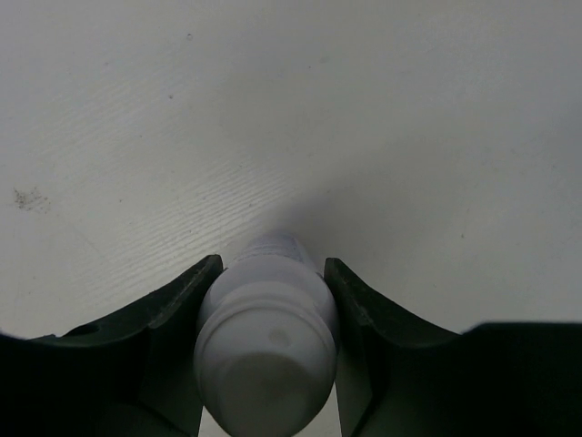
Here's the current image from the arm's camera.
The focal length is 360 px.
The surface at (x=492, y=157) appears at a camera distance of 0.227 metres.
From the lens, the table at pixel (x=409, y=109) is about 0.224 metres away.
Looking at the white bottle at pixel (x=266, y=364) and the surface at (x=437, y=63), what sits nearer the lens is the white bottle at pixel (x=266, y=364).
The surface at (x=532, y=256) lies at roughly 0.229 metres from the camera.
Of the surface at (x=108, y=121) and the surface at (x=218, y=294), the one farther from the camera is the surface at (x=108, y=121).
The distance from the white bottle at pixel (x=266, y=364) to the table at pixel (x=409, y=109) is 0.196 metres.
In this photo, of the surface at (x=244, y=290) and the surface at (x=68, y=141), the one closer to the camera is the surface at (x=244, y=290).
